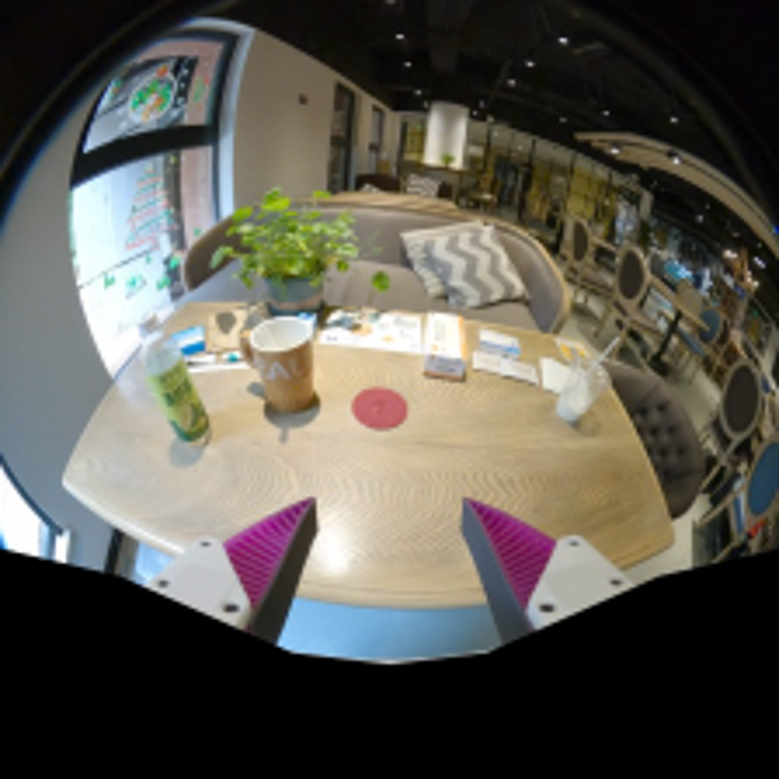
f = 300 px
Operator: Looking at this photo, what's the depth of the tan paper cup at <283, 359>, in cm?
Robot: 38.6 centimetres
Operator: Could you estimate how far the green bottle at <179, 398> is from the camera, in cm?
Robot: 33.1 centimetres
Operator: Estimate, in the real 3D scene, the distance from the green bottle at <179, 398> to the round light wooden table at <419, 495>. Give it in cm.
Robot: 34.8 centimetres
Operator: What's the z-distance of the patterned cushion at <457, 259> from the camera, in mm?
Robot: 1246 millimetres
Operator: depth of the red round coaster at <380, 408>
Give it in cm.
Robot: 49.3 centimetres
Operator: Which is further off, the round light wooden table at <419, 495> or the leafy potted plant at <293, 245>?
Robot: the leafy potted plant
